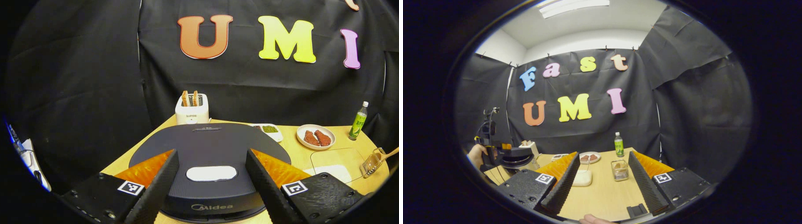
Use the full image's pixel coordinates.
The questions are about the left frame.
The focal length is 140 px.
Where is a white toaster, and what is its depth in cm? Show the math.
Pixel: (192, 109)
Opposite edges: (175, 110), (207, 108)
Size in the image = √((207 - 175)² + (110 - 108)²) = 32 px
True size ≈ 11.1 cm
Depth = focal length × true size / size in the image = 140 × 11.1 / 32 = 48.6 cm
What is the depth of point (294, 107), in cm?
74.7
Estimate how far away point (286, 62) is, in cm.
69.2
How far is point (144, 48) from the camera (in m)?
0.744
